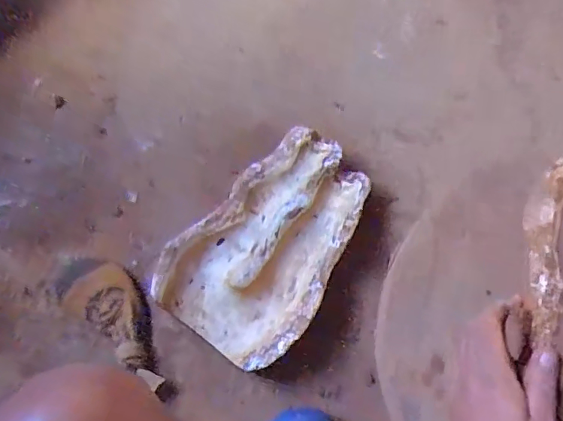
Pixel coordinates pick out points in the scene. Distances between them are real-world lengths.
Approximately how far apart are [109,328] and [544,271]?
55.9cm

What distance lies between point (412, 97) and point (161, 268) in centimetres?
53.1

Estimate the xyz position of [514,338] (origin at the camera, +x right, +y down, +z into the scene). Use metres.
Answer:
(0.182, 0.100, 0.373)

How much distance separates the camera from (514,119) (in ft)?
2.734

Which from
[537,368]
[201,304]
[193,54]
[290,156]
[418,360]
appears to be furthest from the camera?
[193,54]

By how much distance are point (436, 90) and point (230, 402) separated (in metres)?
0.631

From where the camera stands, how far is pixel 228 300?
68.1 cm

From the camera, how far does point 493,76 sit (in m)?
0.843

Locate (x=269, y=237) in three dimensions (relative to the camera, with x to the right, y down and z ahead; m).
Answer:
(-0.018, 0.041, 0.717)

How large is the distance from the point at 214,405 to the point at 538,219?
493 mm

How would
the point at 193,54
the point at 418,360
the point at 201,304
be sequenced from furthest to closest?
the point at 193,54, the point at 201,304, the point at 418,360

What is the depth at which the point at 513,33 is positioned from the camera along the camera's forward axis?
83.4 cm

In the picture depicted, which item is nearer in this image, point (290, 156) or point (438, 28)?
point (290, 156)

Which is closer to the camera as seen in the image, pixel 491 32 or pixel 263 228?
pixel 263 228

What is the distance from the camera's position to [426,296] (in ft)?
1.474

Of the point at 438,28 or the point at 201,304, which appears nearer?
the point at 201,304

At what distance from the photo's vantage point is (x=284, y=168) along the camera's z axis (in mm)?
742

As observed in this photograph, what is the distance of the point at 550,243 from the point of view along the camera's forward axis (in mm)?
405

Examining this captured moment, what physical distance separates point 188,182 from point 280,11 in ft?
1.199

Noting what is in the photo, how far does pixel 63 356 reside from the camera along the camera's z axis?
0.657m

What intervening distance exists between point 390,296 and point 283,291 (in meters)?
0.274

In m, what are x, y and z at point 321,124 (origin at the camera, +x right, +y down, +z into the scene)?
(0.072, -0.156, 0.859)

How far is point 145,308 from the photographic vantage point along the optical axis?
27.74 inches
